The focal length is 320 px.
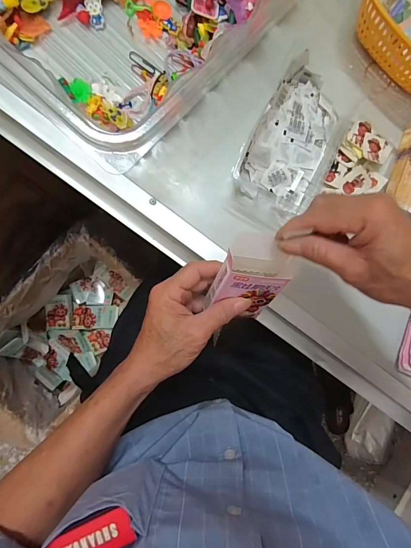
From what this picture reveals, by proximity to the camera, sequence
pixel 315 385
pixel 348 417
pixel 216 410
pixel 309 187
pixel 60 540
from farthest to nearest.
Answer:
pixel 348 417 → pixel 315 385 → pixel 309 187 → pixel 216 410 → pixel 60 540

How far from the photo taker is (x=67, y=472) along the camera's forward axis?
311 mm

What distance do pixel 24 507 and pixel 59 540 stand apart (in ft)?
0.35

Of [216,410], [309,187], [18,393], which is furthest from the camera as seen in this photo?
[18,393]

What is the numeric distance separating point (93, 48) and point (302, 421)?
1.879 ft

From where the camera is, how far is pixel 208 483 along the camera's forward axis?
0.30m

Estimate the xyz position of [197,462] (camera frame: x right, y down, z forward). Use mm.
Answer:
(-6, 185, 321)

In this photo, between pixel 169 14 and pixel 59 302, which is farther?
pixel 59 302

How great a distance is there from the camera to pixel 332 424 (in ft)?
3.81

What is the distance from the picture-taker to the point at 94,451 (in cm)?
32.1

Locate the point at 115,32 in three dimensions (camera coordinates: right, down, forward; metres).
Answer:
(-0.109, -0.297, 0.402)

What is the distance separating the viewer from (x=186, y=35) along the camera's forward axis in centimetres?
40.0

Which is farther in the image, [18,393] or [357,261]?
[18,393]

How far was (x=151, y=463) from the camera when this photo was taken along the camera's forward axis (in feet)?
0.99

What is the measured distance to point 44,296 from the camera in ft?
2.78

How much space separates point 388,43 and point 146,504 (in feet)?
1.80

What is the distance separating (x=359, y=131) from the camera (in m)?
0.42

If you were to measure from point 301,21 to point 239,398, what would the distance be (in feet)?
1.76

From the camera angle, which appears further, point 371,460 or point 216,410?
point 371,460

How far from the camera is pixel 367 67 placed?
0.44m

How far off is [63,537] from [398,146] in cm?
55.1

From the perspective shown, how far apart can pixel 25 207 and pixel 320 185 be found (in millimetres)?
566

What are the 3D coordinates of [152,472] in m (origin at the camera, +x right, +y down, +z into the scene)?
(-0.045, 0.173, 0.288)
